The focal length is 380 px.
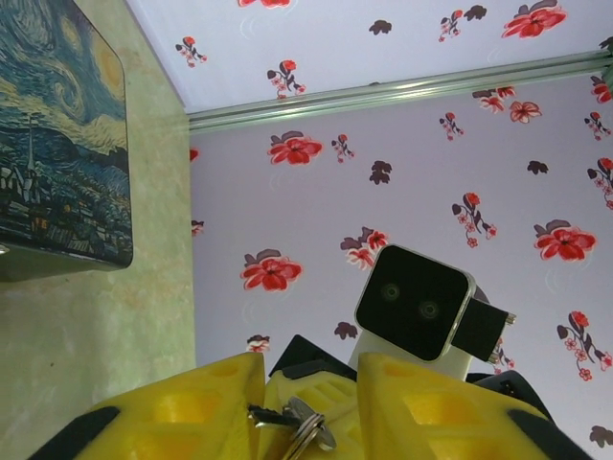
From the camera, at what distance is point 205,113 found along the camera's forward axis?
0.836 metres

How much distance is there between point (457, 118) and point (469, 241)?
28.5 cm

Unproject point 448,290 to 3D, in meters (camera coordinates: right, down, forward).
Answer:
(0.059, 0.026, 0.157)

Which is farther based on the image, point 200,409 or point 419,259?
point 419,259

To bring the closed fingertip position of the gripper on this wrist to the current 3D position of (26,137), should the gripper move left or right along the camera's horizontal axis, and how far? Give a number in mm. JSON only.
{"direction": "left", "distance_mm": 143}

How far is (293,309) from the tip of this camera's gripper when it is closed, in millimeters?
639

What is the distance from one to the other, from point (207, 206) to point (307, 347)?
0.669m

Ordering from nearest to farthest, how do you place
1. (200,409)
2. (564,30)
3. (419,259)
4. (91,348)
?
(200,409), (419,259), (91,348), (564,30)

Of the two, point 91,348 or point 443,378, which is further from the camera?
point 91,348

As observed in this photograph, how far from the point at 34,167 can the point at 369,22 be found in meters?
0.652

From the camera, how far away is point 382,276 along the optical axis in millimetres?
169

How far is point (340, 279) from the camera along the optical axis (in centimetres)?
73.7

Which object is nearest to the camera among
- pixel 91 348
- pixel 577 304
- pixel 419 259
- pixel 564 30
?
pixel 419 259

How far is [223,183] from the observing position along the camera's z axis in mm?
814

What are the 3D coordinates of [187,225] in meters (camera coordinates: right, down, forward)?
(-0.218, -0.007, 0.686)

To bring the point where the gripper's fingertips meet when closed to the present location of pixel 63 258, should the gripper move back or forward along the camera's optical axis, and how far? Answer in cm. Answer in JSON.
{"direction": "forward", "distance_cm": 11.5}

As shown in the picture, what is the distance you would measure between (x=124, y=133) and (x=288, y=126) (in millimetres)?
582

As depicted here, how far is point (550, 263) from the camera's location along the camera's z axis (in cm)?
72.5

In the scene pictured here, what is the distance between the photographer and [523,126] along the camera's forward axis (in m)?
0.820

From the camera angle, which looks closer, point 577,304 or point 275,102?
point 577,304

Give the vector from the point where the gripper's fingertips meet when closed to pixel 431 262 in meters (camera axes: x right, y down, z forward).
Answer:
(0.053, -0.016, 0.067)

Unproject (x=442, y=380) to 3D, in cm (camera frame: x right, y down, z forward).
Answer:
(2.7, 3.0, 7.3)

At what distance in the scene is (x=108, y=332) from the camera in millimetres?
385

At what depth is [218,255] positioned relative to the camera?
762 millimetres

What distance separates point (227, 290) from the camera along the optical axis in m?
0.737

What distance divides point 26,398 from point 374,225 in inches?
24.38

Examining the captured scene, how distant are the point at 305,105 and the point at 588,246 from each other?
2.117ft
